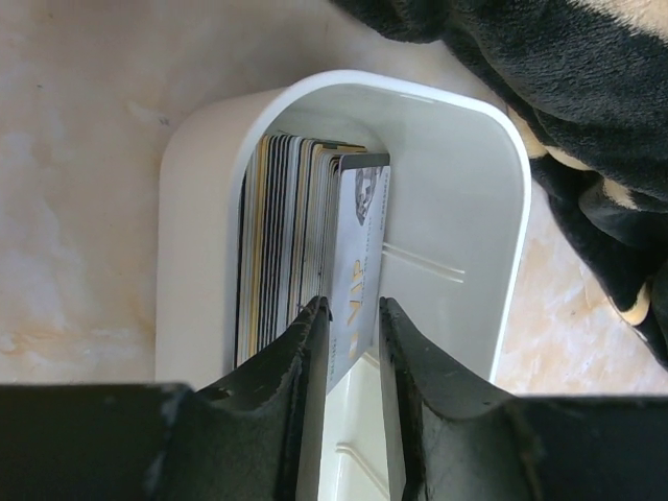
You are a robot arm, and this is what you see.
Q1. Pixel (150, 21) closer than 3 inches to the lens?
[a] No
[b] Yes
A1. a

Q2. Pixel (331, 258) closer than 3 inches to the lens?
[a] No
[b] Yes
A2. a

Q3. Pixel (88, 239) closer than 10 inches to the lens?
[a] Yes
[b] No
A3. a

